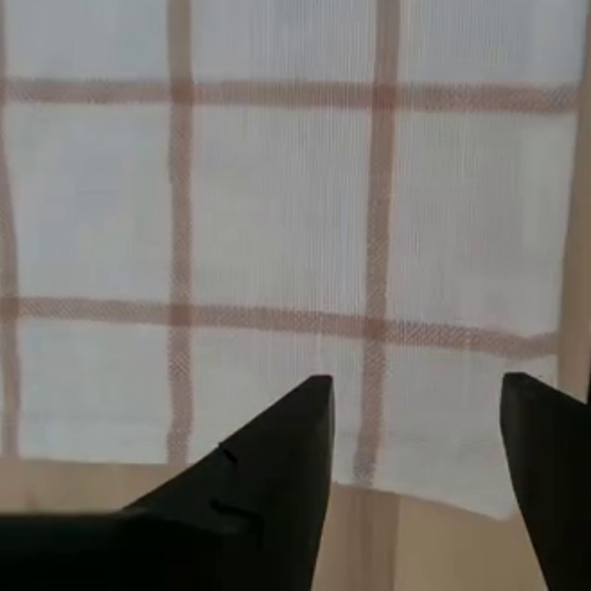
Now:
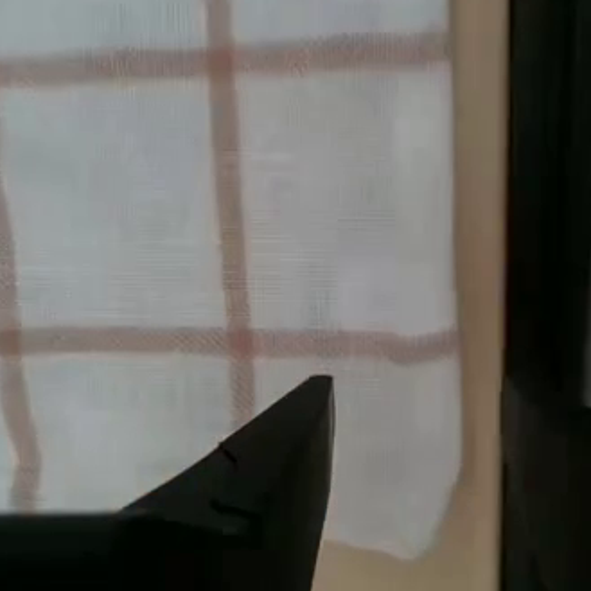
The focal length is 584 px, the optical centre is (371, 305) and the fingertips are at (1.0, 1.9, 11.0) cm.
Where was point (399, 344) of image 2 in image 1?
[508, 342]
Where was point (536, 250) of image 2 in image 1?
out of view
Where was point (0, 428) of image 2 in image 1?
[164, 386]
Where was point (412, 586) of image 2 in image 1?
[499, 546]
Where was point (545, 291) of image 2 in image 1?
out of view
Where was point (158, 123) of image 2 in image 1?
[326, 144]
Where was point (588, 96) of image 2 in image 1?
out of view
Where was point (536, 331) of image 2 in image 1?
out of view
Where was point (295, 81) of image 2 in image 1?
[445, 119]
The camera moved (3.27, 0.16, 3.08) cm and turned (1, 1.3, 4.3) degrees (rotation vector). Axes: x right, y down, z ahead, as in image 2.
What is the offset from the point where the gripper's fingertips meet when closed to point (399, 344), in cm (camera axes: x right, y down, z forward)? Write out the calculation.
Match in image 1: (508, 342)
Lens distortion: small
Without the rotation = (508, 342) rotated by (-1, -1.3, -4.3) degrees = (497, 342)
Shift in x = 497 − 399 = 98 px
Pixels from centre = 497 − 371 = 126 px
Depth = (focal length × move right − pixels from centre × move ahead) ÷ shift = (584 × 3.27 − 126 × 3.08) ÷ 98 = (1909.68 − 388.08) ÷ 98 = 1521.6 ÷ 98 = 15.5 cm
Right of the camera = (x − centre x) × depth ÷ focal length = (399 − 371) × 15.5 ÷ 584 = 0.7 cm
Down from the camera = (y − centre y) × depth ÷ focal length = (344 − 305) × 15.5 ÷ 584 = 1.0 cm
From the fingertips = (right, down, depth) − fingertips = (0.7, 1.0, 15.5) − (1.0, 1.9, 11.0) = (-0.3, -0.9, 4.5) cm
Between the fingers? no
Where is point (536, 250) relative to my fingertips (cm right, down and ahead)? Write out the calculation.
Match in image 1: out of view, so can't triangulate
Depth ≈ 14.1 cm
Right of the camera = (x − centre x) × depth ÷ focal length = (536 − 371) × 14.1 ÷ 584 = 4.0 cm
Down from the camera = (y − centre y) × depth ÷ focal length = (250 − 305) × 14.1 ÷ 584 = -1.3 cm
From the fingertips = (right, down, depth) − fingertips = (4.0, -1.3, 14.1) − (1.0, 1.9, 11.0) = (3.0, -3.2, 3.1) cm
Between the fingers? no
